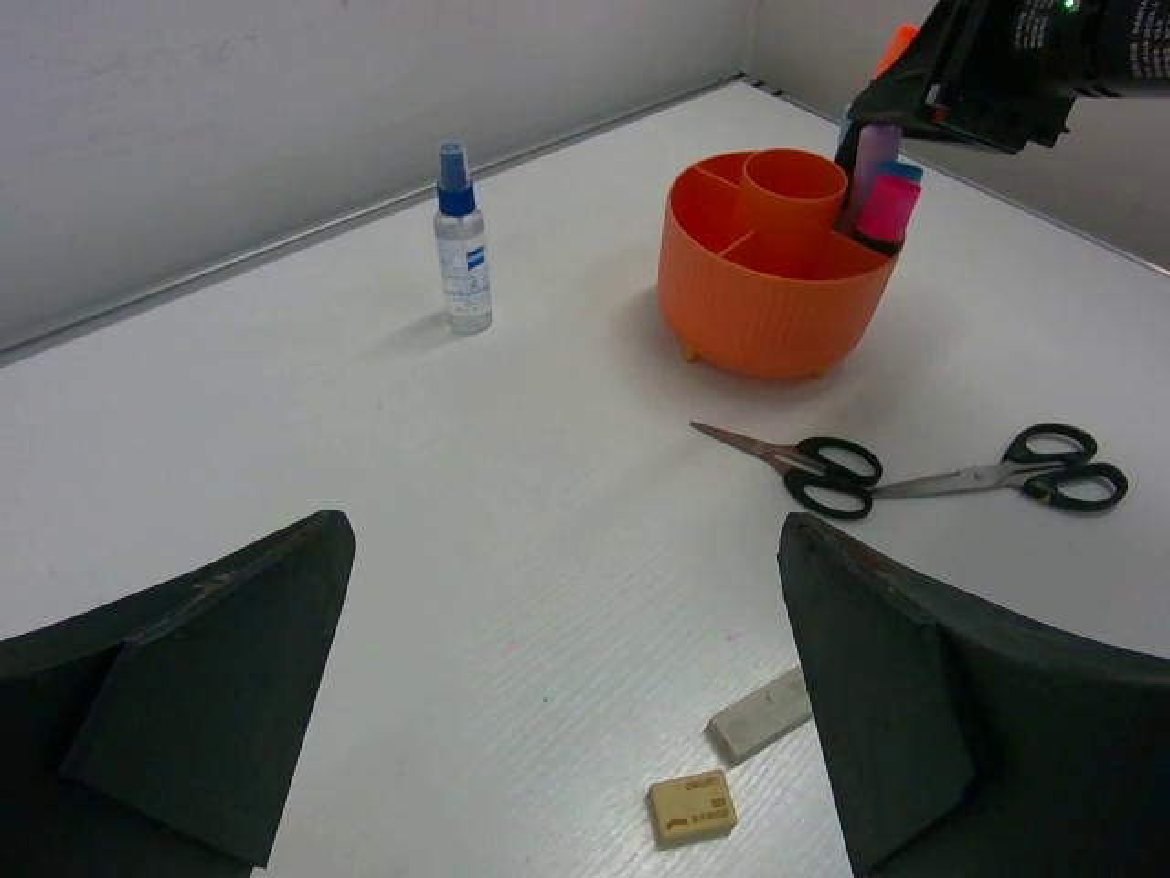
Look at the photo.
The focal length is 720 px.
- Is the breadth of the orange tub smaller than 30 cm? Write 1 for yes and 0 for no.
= 1
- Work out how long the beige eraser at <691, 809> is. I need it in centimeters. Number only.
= 3.3
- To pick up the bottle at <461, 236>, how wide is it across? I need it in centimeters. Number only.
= 2.9
